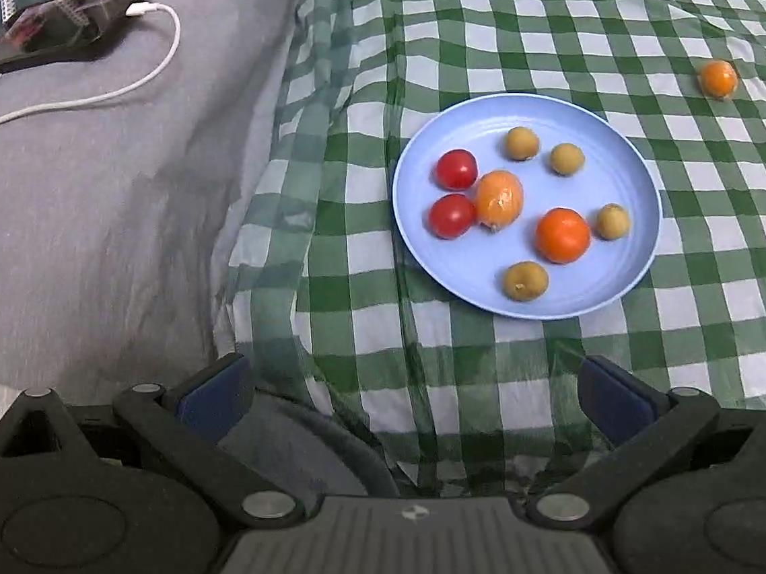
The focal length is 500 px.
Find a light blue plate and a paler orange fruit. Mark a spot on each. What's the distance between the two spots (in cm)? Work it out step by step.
Light blue plate: pixel (638, 192), depth ~ 35.4 cm
Paler orange fruit: pixel (500, 199), depth ~ 33.8 cm
Offset across the image ~ 11.1 cm
Depth offset = 35.4 - 33.8 = 1.6 cm
Total distance = sqrt(offset across the image**2 + depth offset**2) = sqrt(11.1**2 + 1.6**2) = 11.2 cm
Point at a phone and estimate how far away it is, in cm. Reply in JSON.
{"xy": [62, 26], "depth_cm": 25.6}
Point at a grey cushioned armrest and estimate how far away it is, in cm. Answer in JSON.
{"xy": [95, 165], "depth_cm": 23.4}
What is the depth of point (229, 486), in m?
0.063
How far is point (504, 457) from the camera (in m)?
0.293
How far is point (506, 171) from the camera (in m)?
0.350
